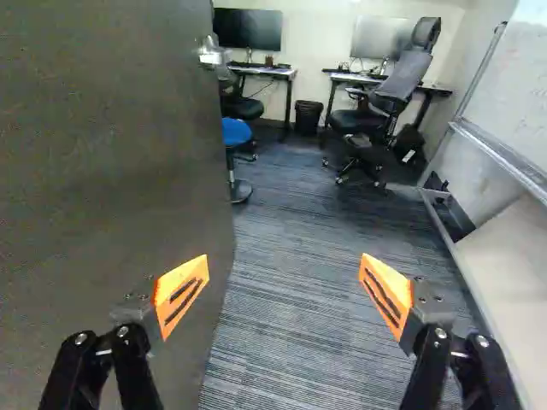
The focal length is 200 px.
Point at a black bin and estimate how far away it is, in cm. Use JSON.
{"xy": [308, 116], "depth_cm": 273.8}
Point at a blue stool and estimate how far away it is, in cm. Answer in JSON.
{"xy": [235, 133], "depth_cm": 129.7}
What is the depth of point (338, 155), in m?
2.43
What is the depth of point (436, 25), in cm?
135.9
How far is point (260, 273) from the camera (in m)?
1.17
